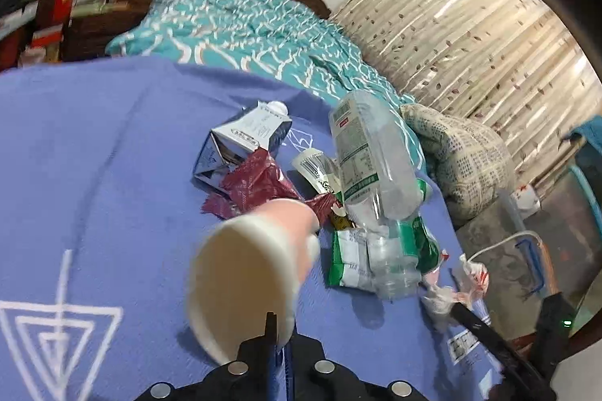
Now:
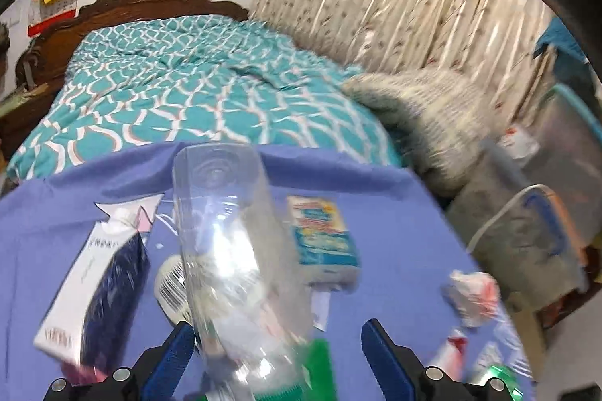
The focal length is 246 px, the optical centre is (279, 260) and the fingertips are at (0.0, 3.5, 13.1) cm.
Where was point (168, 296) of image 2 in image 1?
[310, 168]
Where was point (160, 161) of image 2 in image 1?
[282, 95]
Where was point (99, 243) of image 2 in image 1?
[268, 111]
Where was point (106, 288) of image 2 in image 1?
[278, 136]
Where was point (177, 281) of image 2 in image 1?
[318, 161]
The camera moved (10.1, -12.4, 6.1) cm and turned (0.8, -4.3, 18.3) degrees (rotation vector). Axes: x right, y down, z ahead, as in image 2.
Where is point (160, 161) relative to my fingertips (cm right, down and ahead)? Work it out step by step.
In image 1: (282, 95)
Lens distortion: too large to triangulate
Estimated depth ≈ 27.1 cm
Right of the camera ≈ -15.2 cm
Down from the camera ≈ -12.7 cm
From the fingertips = (right, down, depth) − fingertips = (-15.2, -12.7, 27.1) − (0.0, 3.5, 13.1) = (-15.2, -16.2, 14.0) cm
Between the fingers? no
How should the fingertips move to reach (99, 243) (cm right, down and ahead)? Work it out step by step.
In image 1: (268, 111)
Lens distortion: too large to triangulate
Estimated depth ≈ 15.6 cm
Right of the camera ≈ -14.1 cm
Down from the camera ≈ -1.4 cm
From the fingertips = (right, down, depth) − fingertips = (-14.1, -1.4, 15.6) − (0.0, 3.5, 13.1) = (-14.1, -4.9, 2.5) cm
Between the fingers? no
